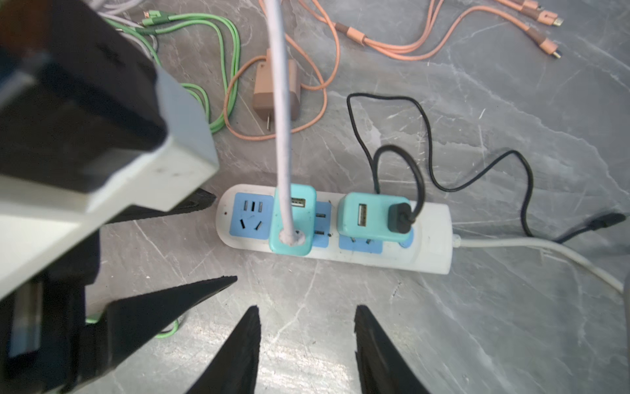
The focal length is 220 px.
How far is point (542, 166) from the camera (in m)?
0.204
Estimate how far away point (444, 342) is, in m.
0.183
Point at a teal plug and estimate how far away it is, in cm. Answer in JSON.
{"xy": [364, 208], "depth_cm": 13.2}
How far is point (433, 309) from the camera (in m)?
0.188
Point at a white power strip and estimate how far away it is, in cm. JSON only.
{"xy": [427, 256], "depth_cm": 16.9}
